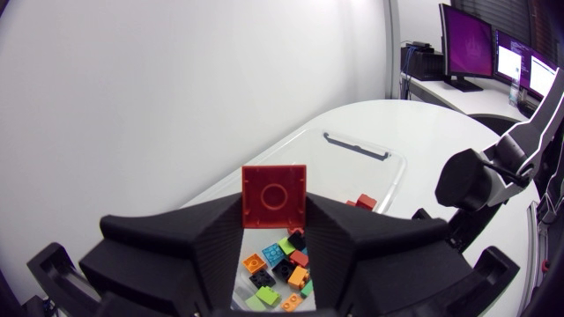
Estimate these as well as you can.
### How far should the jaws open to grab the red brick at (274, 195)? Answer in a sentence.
Edge to edge, the red brick at (274, 195) spans 3.1 centimetres.

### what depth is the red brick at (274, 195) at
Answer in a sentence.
In this image, the depth of the red brick at (274, 195) is roughly 9.5 centimetres.

